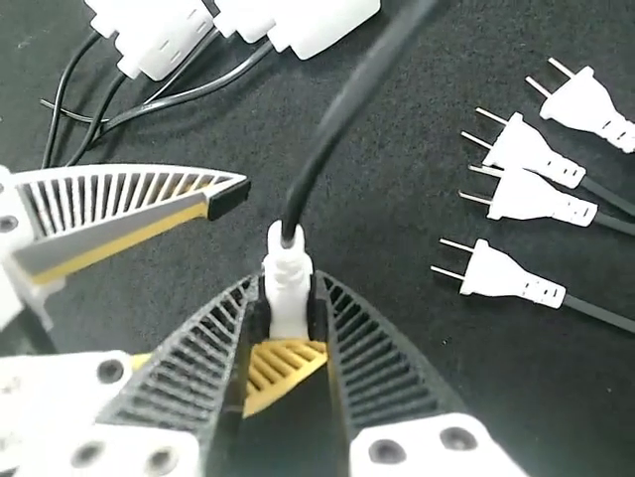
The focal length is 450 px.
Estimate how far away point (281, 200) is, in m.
0.21
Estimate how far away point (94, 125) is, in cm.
23.1
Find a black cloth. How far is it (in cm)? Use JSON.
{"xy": [543, 373], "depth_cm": 18.0}
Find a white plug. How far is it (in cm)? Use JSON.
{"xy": [492, 275], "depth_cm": 18.5}
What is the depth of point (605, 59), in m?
0.19
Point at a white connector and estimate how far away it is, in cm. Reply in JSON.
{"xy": [580, 104], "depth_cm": 18.7}
